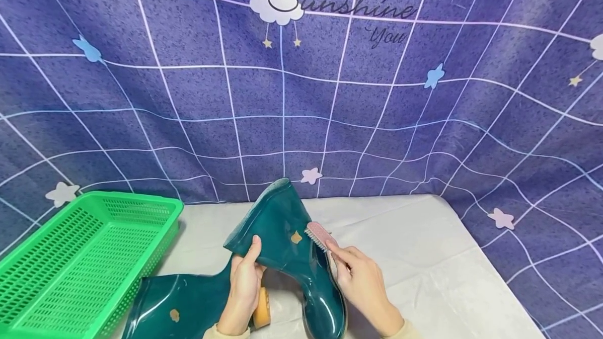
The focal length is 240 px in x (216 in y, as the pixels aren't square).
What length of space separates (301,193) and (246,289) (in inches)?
15.32

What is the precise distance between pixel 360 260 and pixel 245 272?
0.642 feet

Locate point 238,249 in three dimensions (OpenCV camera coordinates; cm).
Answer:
(-10.4, 14.8, 40.3)

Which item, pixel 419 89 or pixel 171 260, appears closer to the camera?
pixel 419 89

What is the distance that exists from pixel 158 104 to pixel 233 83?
0.480 feet

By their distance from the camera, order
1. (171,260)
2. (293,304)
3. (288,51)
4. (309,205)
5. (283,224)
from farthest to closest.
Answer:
(309,205) → (171,260) → (293,304) → (283,224) → (288,51)

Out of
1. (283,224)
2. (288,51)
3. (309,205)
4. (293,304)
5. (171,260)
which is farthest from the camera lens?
(309,205)

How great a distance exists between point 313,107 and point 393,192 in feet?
1.429

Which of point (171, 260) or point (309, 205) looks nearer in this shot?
point (171, 260)

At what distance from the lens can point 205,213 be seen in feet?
2.313

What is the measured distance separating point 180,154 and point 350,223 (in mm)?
487

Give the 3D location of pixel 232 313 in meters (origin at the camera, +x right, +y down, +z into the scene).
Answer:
(-0.102, 0.236, 0.356)

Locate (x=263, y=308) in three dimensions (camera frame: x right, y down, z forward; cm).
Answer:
(-7.3, 29.5, 45.9)

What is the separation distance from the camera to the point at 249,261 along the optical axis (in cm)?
38.8

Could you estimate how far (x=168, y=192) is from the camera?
69.7cm

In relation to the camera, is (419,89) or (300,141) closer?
(419,89)

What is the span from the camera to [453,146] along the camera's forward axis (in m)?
0.626

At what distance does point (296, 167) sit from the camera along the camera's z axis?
2.110 feet

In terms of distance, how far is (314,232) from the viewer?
49.3 cm

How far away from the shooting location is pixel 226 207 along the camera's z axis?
723 mm

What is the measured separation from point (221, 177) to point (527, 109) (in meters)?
0.686

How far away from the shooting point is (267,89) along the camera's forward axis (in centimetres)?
48.6

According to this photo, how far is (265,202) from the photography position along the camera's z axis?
0.439 m
